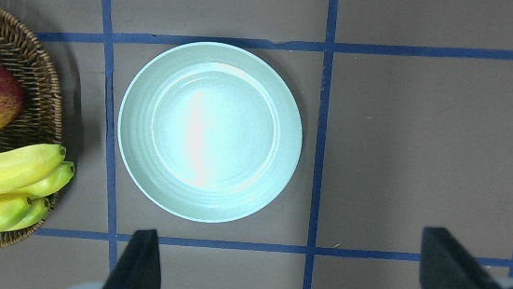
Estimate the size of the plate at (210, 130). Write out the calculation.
Real span: about 20.1 cm
Edge pixels: (116, 132), (303, 132)
Apparent span = 303 - 116 = 187 px
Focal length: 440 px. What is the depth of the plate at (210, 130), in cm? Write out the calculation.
Distance from the camera = focal length * real span / apparent span = 440 * 20.1 / 187 = 47.3 cm
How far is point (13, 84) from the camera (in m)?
0.45
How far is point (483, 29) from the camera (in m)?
0.45
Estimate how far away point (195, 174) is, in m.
0.49
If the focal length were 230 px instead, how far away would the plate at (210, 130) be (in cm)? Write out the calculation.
Distance from the camera = focal length * real span / apparent span = 230 * 20.1 / 187 = 24.7 cm
